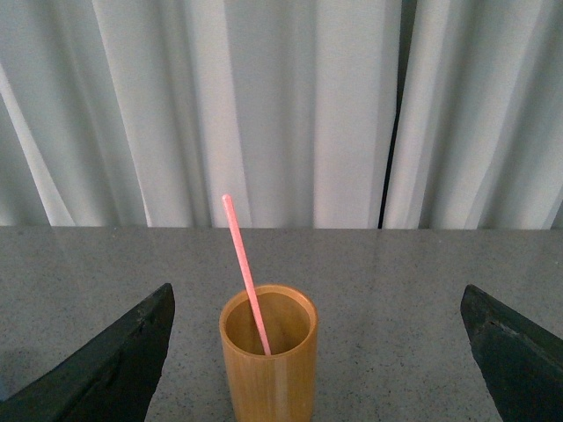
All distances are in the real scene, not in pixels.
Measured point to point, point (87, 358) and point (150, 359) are 18 millimetres apart.
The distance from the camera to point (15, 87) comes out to 516 millimetres.
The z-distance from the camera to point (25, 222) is 706 millimetres.
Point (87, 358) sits 69 millimetres from the camera.
